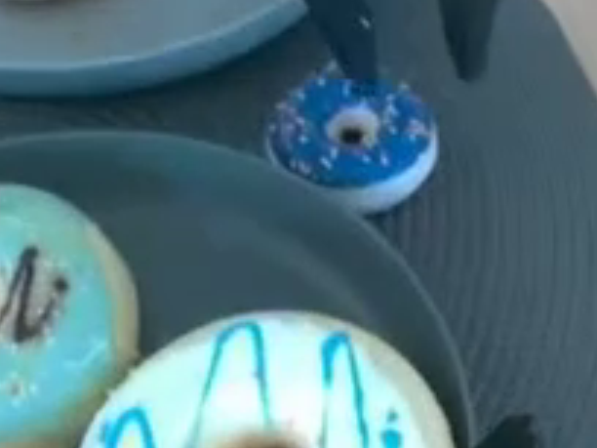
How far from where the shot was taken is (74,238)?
0.821 ft

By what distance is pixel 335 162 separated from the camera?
0.919 ft

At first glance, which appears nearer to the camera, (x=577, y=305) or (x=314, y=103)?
(x=577, y=305)

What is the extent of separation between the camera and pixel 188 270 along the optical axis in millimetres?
275

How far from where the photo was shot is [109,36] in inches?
13.17

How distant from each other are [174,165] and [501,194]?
0.094 m

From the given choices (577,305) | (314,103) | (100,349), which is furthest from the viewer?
(314,103)

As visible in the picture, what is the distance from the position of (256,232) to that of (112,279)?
0.046 metres

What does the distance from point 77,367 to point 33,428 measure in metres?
0.016

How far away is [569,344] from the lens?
251mm

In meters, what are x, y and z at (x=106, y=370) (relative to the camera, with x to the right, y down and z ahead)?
(-0.043, 0.034, 0.234)

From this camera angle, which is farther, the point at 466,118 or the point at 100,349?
the point at 466,118

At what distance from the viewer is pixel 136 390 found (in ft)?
0.721

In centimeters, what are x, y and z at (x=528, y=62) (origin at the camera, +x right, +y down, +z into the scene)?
(7.8, -5.5, 31.8)

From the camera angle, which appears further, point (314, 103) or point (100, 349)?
point (314, 103)

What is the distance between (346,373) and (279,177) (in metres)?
0.074

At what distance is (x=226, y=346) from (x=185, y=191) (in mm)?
73

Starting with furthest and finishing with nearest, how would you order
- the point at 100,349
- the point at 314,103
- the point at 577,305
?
the point at 314,103, the point at 577,305, the point at 100,349

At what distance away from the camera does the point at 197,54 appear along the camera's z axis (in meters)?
0.307

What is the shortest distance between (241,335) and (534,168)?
4.60 inches

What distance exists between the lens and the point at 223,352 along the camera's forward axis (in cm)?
22.0

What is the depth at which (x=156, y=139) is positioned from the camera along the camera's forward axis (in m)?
0.279

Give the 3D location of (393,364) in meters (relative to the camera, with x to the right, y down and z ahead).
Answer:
(0.022, 0.032, 0.215)
